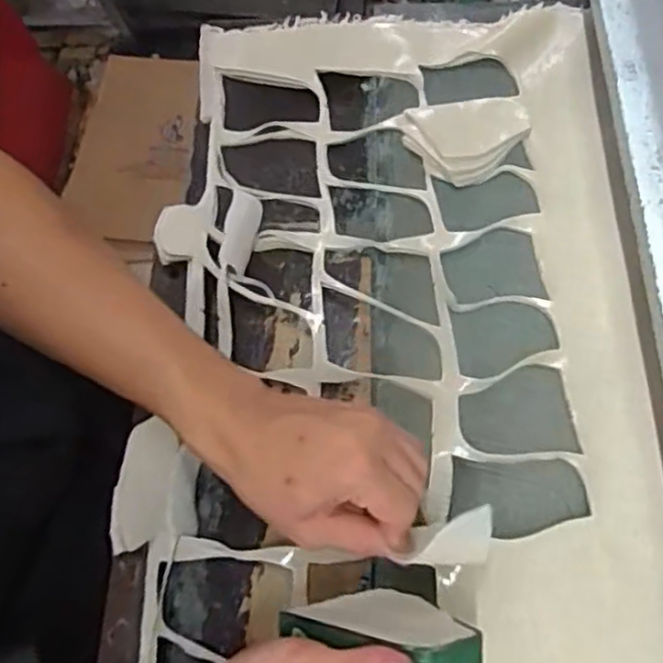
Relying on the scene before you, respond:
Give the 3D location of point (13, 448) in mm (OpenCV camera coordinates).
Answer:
(-149, 51, 392)

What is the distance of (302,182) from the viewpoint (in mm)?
647

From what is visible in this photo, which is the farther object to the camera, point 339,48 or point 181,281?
point 339,48

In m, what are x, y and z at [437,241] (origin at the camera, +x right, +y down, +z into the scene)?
(0.092, -0.077, 0.553)

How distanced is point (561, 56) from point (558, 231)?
185 mm

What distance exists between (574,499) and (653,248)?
191mm

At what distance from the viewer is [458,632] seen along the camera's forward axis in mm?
401

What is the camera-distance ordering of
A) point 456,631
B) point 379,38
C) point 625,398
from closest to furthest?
point 456,631
point 625,398
point 379,38

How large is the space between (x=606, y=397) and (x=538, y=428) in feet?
0.191

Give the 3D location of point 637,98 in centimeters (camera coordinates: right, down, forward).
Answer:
(24.4, -18.4, 48.1)

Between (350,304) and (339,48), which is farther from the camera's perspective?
(339,48)

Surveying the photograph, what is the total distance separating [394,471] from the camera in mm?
406

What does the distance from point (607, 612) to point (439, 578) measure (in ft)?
0.389

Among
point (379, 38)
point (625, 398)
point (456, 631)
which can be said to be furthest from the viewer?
point (379, 38)

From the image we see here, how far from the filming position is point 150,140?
1.902 meters

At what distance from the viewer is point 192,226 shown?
60.1 cm

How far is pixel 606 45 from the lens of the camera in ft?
1.654

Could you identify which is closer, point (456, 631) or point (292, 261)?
point (456, 631)

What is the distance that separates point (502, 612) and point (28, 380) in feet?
1.055

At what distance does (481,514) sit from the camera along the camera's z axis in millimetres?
396

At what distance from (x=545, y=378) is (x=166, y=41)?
181.9 cm

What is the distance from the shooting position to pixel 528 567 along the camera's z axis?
0.476 metres

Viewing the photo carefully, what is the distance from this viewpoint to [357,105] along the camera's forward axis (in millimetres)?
675
